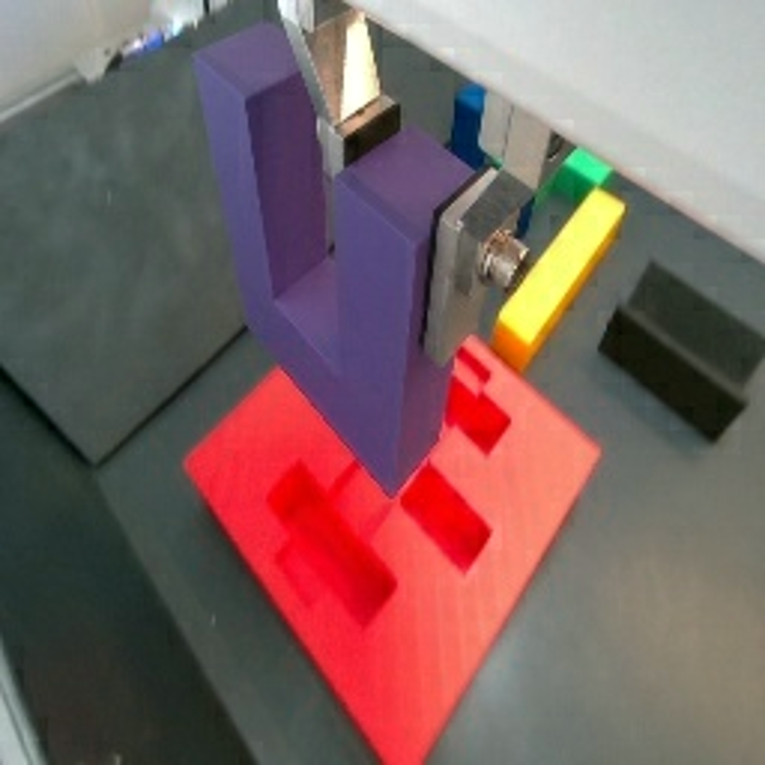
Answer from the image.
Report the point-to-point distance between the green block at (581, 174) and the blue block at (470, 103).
15.9 cm.
